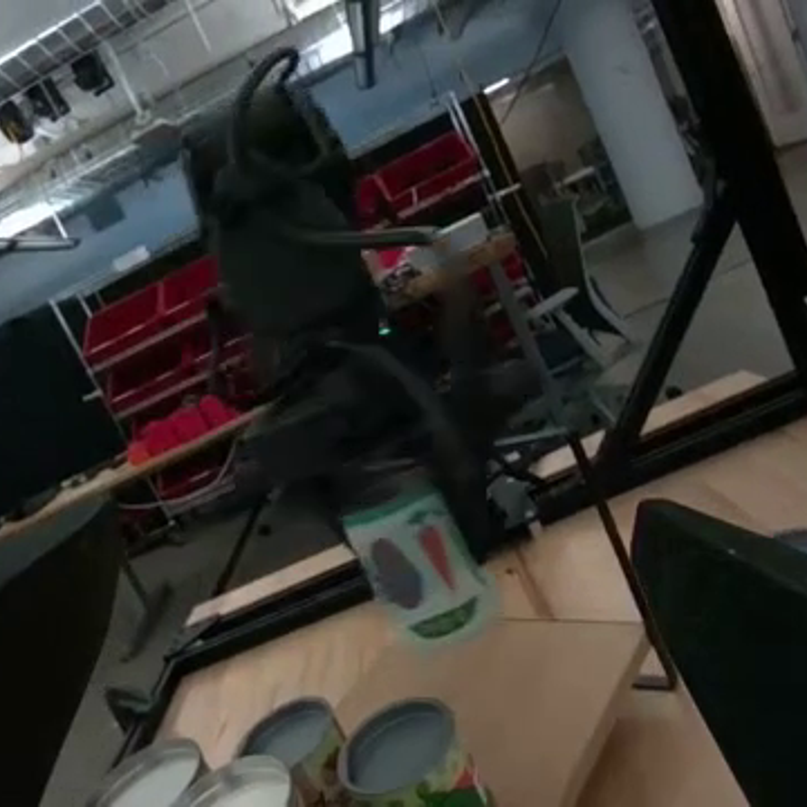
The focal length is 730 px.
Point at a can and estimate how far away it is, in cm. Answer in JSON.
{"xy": [406, 765], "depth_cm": 36.1}
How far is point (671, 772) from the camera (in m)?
0.401
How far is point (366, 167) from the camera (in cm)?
360.6
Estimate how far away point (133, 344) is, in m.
4.378
